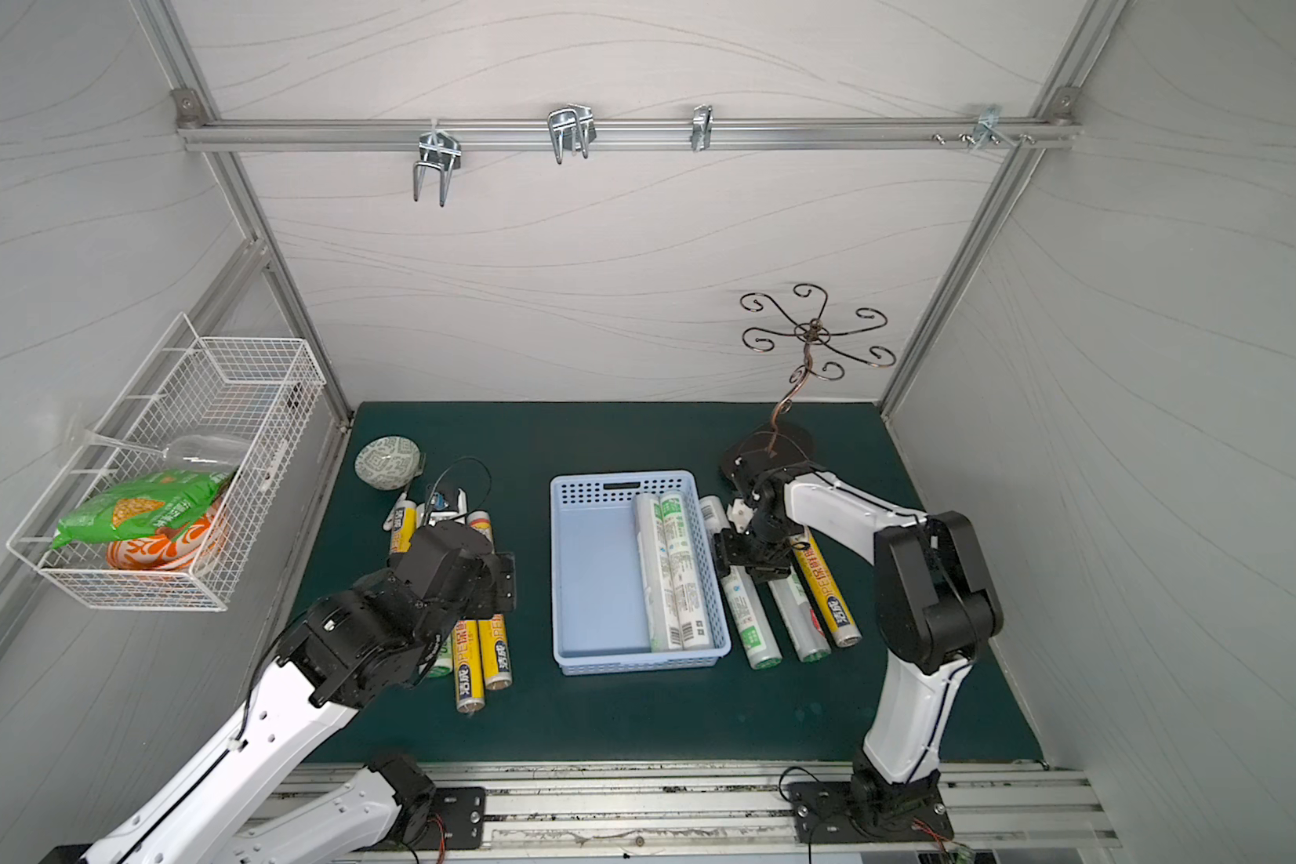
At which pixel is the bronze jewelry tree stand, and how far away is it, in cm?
(771, 451), 112.9 cm
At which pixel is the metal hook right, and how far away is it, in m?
(988, 125), 0.782 m
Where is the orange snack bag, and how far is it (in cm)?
(171, 549), 63.4 cm
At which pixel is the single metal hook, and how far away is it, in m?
(700, 135), 0.795 m
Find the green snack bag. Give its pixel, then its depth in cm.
(157, 502), 55.5 cm
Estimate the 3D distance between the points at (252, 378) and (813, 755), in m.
0.955
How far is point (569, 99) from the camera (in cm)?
81.1
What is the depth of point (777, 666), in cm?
87.1
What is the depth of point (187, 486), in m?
0.591
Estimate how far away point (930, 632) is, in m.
0.519
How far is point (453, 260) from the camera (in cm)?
100.1
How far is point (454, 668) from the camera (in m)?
0.852
